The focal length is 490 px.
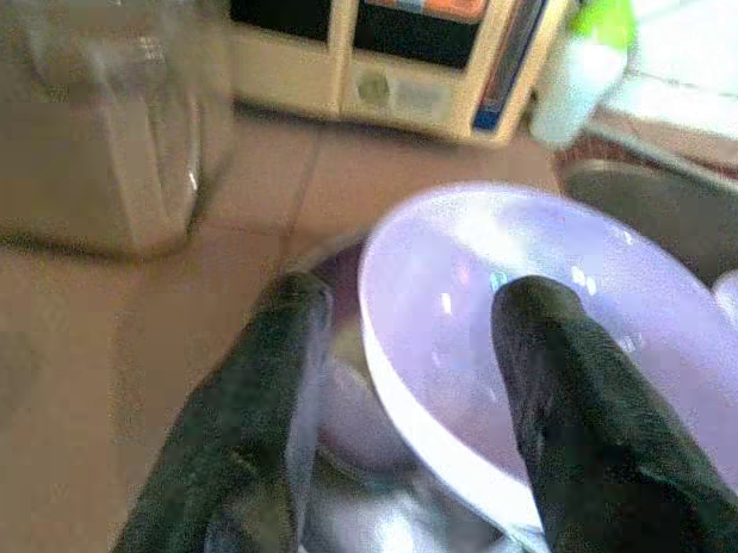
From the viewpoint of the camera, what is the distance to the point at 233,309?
0.23 metres

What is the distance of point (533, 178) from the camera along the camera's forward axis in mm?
354

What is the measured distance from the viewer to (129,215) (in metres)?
0.21

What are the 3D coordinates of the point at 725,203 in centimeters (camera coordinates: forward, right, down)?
(43.5, 33.3, -6.8)

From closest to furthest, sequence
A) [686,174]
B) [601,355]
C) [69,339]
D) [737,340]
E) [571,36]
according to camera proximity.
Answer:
1. [601,355]
2. [737,340]
3. [69,339]
4. [571,36]
5. [686,174]

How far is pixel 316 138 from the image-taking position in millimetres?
331

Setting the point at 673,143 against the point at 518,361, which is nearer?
the point at 518,361

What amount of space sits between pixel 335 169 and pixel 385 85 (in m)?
0.06

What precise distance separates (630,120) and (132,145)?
45.1 cm

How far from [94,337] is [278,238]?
101 millimetres

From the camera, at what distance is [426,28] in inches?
10.83

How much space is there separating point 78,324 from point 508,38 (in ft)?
0.90

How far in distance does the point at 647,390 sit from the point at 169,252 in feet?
0.74

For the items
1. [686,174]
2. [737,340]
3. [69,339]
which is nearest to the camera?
[737,340]

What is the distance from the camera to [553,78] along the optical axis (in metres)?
0.36

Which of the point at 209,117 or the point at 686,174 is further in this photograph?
the point at 686,174

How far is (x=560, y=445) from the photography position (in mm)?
67

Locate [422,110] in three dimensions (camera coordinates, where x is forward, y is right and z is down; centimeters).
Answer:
(31.2, 3.6, -11.0)

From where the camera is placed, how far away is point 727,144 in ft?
1.51

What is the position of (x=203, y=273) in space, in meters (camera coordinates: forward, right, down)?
(0.242, -0.083, -0.002)

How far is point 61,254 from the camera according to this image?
0.23 m

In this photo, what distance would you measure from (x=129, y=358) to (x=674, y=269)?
23.4 cm
